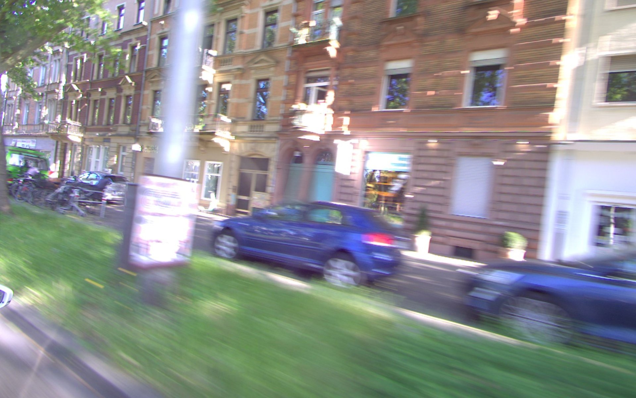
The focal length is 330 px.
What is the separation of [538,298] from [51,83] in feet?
132

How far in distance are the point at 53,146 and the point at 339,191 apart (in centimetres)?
2927

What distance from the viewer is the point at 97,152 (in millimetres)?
26427

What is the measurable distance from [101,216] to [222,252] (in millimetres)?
7491

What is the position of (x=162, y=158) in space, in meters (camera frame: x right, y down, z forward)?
(-1.64, -0.49, 3.41)

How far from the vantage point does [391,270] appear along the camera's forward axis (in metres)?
5.26

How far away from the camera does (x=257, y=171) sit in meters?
17.5

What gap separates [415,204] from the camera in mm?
12775

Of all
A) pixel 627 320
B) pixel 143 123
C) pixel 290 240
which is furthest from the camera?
pixel 143 123

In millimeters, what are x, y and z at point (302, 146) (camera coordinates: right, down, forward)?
(-811, -2833, 15619)

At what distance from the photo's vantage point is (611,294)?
3533mm

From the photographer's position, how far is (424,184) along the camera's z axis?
498 inches

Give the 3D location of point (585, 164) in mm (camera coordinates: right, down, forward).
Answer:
(8299, -1320, 10215)

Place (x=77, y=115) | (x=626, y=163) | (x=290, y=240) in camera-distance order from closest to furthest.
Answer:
(x=290, y=240) < (x=626, y=163) < (x=77, y=115)

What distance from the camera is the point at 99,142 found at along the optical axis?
2578 cm

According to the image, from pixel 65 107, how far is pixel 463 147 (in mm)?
33117

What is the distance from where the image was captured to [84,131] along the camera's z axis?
26983 mm

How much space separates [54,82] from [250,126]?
25146mm

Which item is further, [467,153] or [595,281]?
[467,153]

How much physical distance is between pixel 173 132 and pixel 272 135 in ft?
44.5

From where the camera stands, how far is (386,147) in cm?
1353

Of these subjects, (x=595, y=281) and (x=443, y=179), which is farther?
(x=443, y=179)

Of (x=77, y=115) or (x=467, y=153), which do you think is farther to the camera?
(x=77, y=115)
